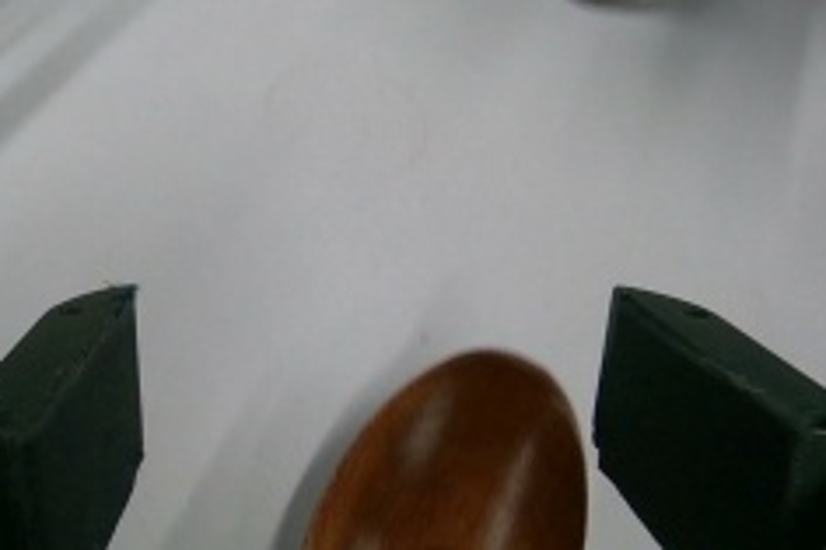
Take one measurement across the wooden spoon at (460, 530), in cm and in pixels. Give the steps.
Actual span ≈ 4.5 cm
Opposite edges: (309, 530), (582, 530)
Span in pixels = 582 − 309 = 273 px
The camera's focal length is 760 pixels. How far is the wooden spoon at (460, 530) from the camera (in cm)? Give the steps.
Depth = focal length × actual span ÷ span in pixels = 760 × 4.5 ÷ 273 = 12.5 cm
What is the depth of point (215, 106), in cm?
17.9
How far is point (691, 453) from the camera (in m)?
0.08
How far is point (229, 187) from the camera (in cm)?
16.7
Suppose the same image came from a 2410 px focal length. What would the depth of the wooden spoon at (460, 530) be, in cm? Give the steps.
Depth = focal length × actual span ÷ span in pixels = 2410 × 4.5 ÷ 273 = 39.7 cm
